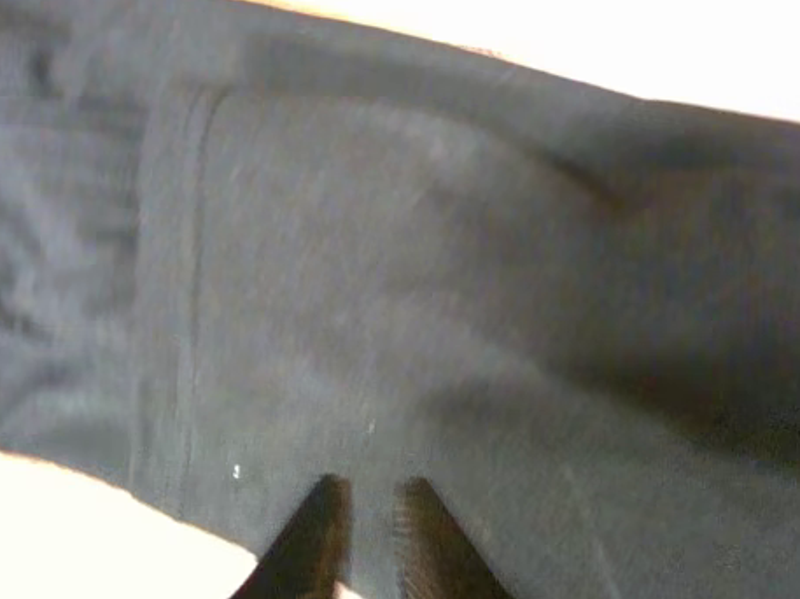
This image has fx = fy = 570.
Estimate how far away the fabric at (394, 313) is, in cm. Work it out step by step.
Physical size ≈ 13.6 cm
Opposite edges: (354, 507), (449, 49)
Size in pixels = √((449 - 354)² + (507 - 49)²) = 468 px
Distance from the camera = focal length × physical size / size in pixels = 570 × 13.6 / 468 = 16.6 cm
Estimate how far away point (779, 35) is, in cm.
13.3
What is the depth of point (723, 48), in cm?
13.7
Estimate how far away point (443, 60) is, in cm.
16.0
